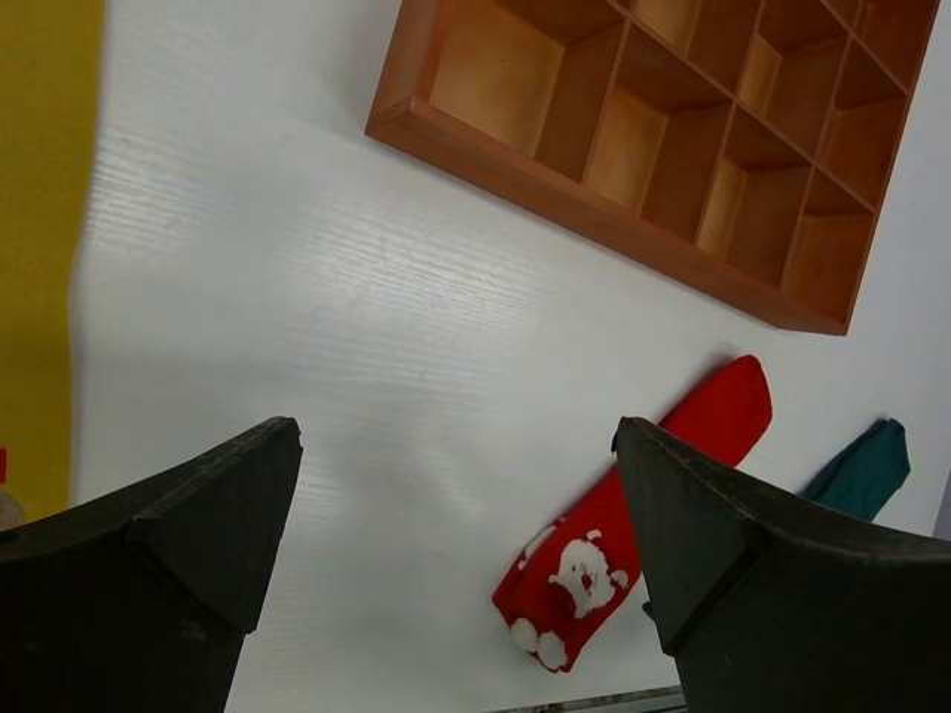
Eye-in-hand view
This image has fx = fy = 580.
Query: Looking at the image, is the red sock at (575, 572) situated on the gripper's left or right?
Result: right
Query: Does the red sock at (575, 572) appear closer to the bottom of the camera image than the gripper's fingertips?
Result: yes
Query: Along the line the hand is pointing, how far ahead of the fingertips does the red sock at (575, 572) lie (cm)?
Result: 4.2 cm
